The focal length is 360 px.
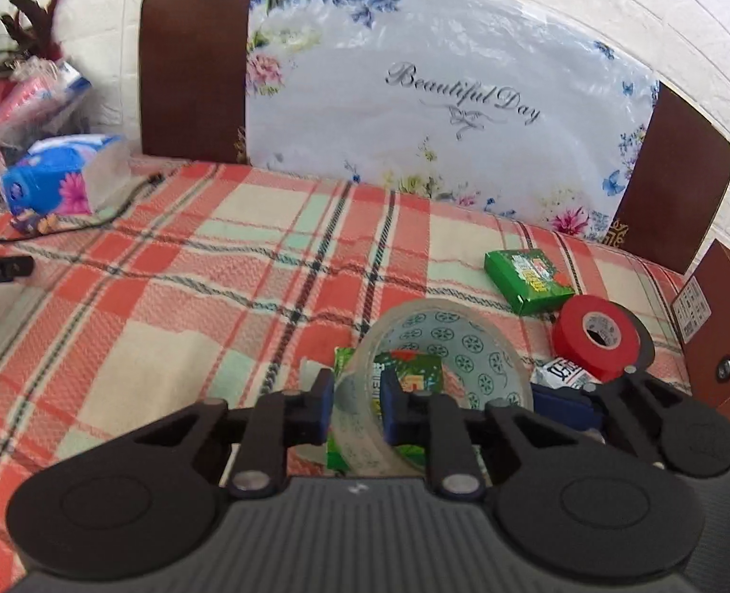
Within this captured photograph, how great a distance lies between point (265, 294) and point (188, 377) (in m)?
0.079

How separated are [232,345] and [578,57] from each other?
1.381ft

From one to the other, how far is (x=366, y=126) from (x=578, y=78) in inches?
9.66

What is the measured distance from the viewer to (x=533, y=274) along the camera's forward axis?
0.267 meters

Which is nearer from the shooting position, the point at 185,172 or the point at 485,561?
the point at 485,561

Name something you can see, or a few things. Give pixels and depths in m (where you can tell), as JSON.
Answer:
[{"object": "red tape", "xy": [599, 337], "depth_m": 0.213}, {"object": "floral sheet", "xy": [441, 103], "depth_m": 0.323}, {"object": "green box", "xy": [527, 280], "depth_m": 0.259}, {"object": "clear tape roll", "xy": [441, 370]}, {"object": "tablecloth", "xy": [183, 294], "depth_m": 0.215}]

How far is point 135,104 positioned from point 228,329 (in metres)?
0.382

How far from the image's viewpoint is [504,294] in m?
0.264

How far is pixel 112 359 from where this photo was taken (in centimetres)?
16.9

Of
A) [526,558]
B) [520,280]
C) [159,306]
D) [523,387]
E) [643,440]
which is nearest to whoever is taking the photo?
[526,558]

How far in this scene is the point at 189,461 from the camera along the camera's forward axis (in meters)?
0.062

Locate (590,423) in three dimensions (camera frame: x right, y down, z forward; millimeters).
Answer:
(104, 58, 132)

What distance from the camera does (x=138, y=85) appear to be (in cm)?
33.1

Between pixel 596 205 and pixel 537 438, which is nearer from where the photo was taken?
pixel 537 438

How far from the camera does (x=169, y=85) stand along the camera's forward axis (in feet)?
1.074

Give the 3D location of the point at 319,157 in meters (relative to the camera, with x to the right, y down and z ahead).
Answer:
(-0.051, -0.157, 0.380)

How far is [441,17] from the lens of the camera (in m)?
0.265

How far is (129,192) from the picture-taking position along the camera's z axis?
297mm
